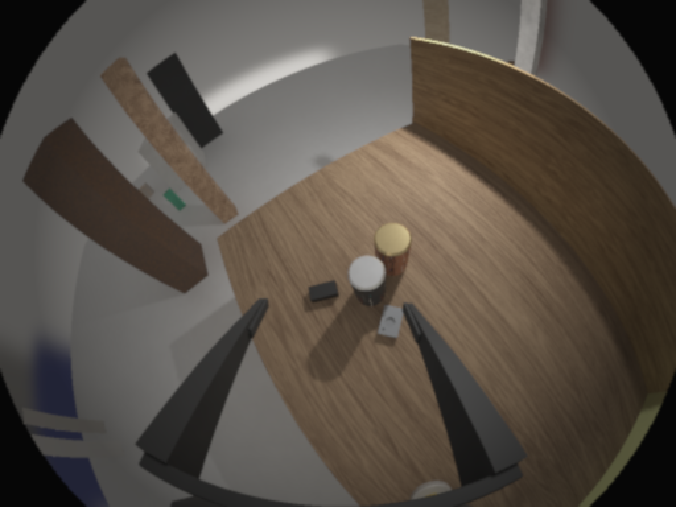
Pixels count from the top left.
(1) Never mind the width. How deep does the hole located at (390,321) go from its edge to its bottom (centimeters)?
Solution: 0.4
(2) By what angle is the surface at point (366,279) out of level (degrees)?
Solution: 0
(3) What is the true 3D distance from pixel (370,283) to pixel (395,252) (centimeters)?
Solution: 7.8
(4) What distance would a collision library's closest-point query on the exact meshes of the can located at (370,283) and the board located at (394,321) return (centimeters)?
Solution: 1.2
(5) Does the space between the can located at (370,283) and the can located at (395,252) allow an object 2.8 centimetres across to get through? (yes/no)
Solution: no
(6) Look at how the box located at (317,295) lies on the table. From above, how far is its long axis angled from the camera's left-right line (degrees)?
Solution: 12
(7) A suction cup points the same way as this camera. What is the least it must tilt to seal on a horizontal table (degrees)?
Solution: 30
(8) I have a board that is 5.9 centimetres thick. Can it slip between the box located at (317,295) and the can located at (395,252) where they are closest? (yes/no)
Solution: yes
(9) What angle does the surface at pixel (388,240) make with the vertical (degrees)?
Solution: 90
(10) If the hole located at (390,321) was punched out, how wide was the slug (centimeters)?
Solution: 2.1
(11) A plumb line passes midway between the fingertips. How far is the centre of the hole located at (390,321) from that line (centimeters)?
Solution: 6.1
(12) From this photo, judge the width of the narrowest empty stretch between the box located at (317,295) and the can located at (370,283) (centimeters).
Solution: 3.8
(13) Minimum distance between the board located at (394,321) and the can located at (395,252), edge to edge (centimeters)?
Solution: 7.0
